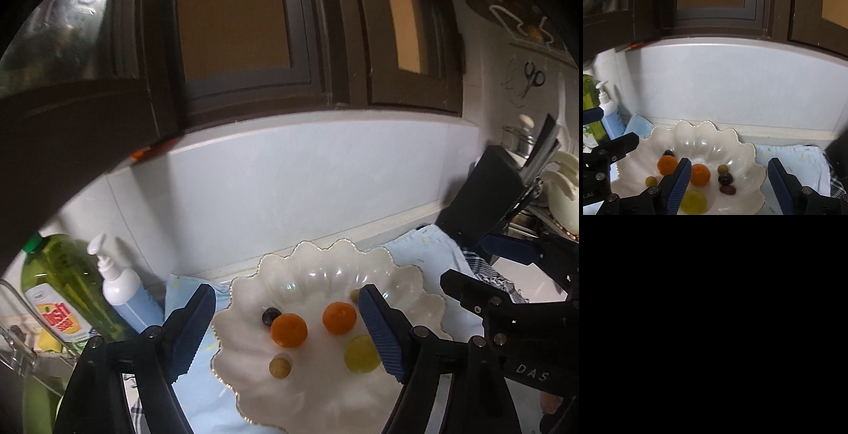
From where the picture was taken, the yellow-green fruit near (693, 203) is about 8.2 inches away.
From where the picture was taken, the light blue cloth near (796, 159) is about 12.1 inches away.
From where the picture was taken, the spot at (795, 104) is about 12.3 inches away.
